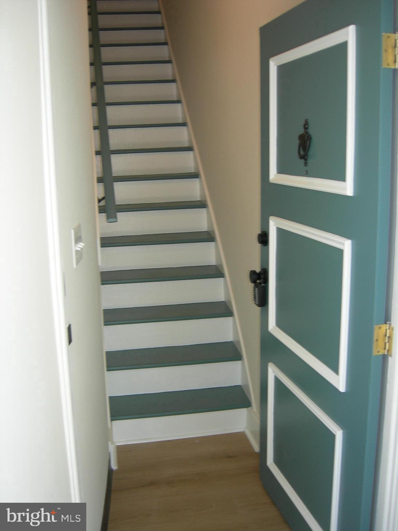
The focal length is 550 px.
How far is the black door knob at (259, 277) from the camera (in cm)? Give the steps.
Opposite edges: (248, 276), (267, 276)
Real size ≈ 8.1 cm
Size in the image = 267 − 248 = 19 px
Distance from the camera = focal length × real size / size in the image = 550 × 8.1 / 19 = 234.5 cm
